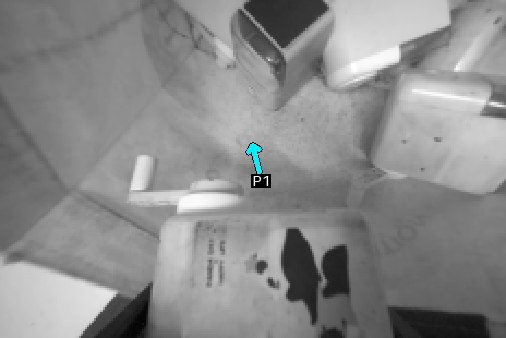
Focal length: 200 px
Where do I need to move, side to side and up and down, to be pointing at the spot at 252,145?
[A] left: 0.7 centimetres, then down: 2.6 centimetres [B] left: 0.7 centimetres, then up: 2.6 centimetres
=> [B] left: 0.7 centimetres, then up: 2.6 centimetres
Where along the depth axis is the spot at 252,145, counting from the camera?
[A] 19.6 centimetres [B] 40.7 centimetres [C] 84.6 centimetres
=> [A] 19.6 centimetres
